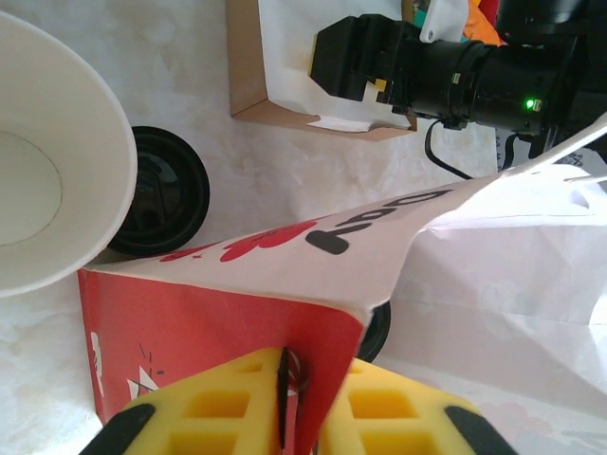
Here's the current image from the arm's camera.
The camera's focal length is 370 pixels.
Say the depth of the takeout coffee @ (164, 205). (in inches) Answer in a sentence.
From the lens, the takeout coffee @ (164, 205) is about 11.0 inches away.
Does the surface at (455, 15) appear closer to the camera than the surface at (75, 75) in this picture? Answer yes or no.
no
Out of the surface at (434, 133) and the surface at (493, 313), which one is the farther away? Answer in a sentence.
Between the surface at (434, 133) and the surface at (493, 313), the more distant from the lens is the surface at (434, 133).
